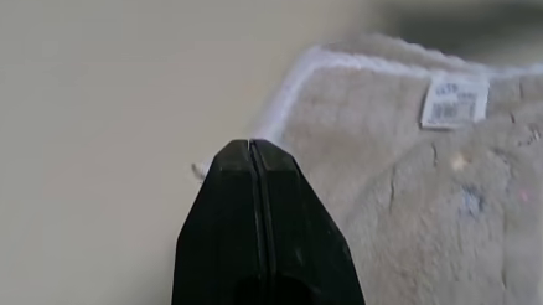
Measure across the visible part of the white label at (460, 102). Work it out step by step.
Physical size ≈ 3.7 cm
Edge pixels: (423, 102), (487, 102)
Size in the image = 487 - 423 = 64 px
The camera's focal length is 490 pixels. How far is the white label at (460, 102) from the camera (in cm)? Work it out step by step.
Distance from the camera = focal length × physical size / size in the image = 490 × 3.7 / 64 = 28.3 cm
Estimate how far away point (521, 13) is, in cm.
34.0
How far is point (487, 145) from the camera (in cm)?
24.7
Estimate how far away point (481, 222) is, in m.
0.213
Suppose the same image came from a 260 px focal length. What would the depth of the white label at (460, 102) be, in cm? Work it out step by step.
Distance from the camera = focal length × physical size / size in the image = 260 × 3.7 / 64 = 15.0 cm
